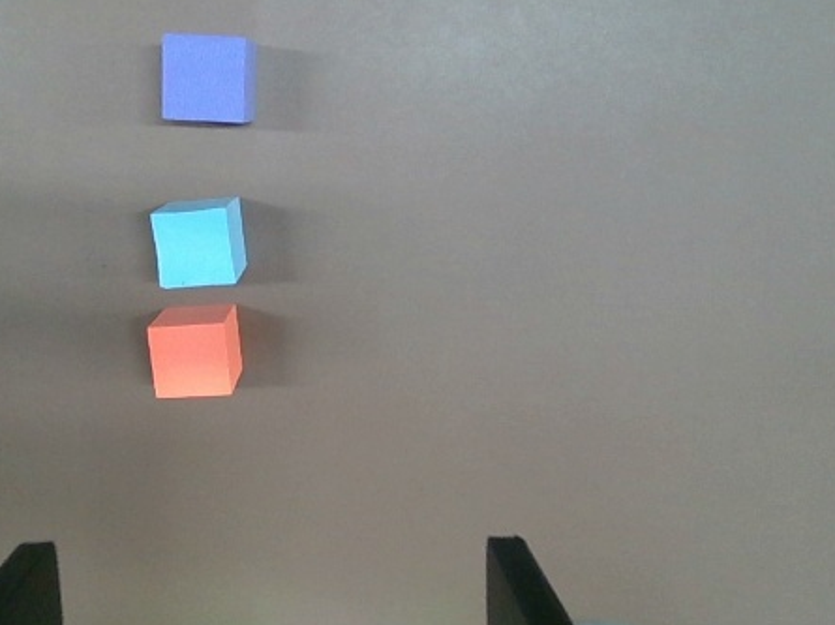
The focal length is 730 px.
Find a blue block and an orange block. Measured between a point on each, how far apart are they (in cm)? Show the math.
Blue block: at (207, 68), depth ≈ 51.7 cm
Orange block: at (194, 338), depth ≈ 57.1 cm
Gap in the image plane ≈ 19.7 cm
Depth gap = 57.1 - 51.7 = 5.4 cm
Straight-line distance = √(gap in the image plane² + depth gap²) = √(19.7² + 5.4²) = 20.4 cm
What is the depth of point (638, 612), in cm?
68.4
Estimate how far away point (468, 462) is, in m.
0.65
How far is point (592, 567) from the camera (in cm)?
67.4
